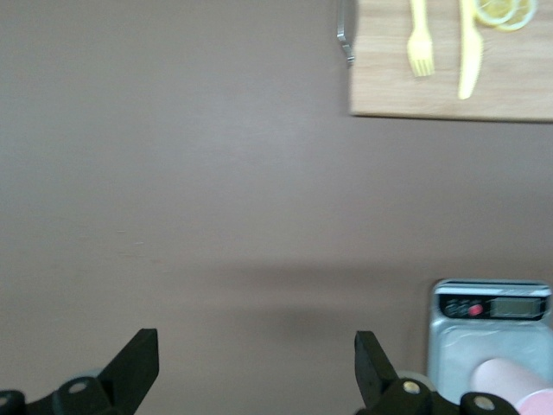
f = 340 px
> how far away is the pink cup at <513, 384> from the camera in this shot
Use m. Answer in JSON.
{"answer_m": 0.348}
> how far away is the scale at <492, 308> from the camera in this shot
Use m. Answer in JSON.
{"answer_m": 0.408}
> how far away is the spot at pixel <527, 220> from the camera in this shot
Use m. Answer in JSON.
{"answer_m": 0.424}
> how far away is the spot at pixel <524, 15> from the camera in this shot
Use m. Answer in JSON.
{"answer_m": 0.393}
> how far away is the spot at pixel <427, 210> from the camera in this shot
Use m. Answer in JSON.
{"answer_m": 0.425}
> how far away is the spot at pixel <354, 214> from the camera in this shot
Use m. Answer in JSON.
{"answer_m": 0.426}
